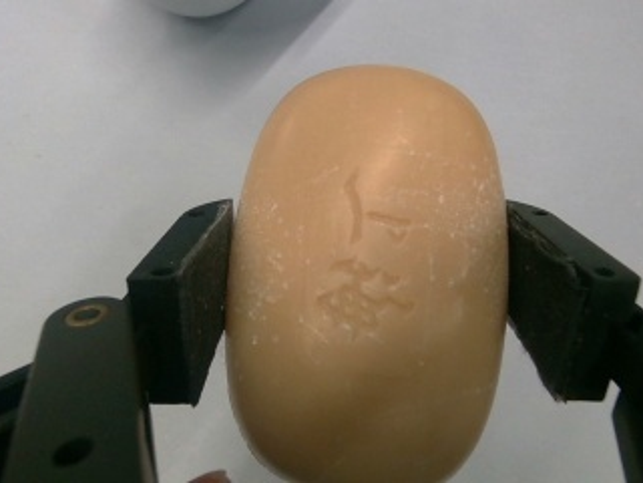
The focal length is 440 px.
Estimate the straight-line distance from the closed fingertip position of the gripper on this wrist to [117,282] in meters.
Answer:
0.13

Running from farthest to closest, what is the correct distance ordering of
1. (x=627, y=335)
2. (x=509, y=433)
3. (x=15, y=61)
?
(x=15, y=61), (x=509, y=433), (x=627, y=335)

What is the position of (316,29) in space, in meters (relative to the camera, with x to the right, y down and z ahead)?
(-0.002, -0.106, 0.217)

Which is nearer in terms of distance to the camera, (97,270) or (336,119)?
(336,119)

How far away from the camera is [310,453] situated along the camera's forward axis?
0.259 feet

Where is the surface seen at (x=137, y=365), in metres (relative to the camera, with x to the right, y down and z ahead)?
(-0.027, 0.018, 0.064)

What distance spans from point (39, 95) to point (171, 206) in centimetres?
8.9

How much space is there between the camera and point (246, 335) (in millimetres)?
83

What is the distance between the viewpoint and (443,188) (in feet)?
0.26

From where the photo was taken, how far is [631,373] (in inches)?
2.69

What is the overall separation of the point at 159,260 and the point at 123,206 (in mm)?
140

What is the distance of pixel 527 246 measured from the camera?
3.44 inches

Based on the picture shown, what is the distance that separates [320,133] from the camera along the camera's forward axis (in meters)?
0.09

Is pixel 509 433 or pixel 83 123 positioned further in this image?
pixel 83 123

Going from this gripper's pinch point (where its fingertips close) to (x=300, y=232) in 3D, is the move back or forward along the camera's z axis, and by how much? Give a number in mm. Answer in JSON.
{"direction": "back", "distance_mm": 27}

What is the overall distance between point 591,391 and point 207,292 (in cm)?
7.3

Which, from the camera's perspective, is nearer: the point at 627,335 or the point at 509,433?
the point at 627,335

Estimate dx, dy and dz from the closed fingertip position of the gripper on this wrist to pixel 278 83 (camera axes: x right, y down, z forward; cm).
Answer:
(-2.9, -7.2, 10.4)

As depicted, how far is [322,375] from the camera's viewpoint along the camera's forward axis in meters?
0.08

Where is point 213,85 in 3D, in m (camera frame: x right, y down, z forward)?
(-0.052, -0.075, 0.212)

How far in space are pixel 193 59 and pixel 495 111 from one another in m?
0.15

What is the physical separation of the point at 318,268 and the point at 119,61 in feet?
0.64

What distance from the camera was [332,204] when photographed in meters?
0.08

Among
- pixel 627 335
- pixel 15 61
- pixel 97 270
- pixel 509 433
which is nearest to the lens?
pixel 627 335

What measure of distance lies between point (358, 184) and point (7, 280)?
0.620 feet

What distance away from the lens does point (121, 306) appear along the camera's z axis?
0.248 feet

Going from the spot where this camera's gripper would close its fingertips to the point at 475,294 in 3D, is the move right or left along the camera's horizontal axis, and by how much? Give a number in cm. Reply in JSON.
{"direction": "right", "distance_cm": 2.1}
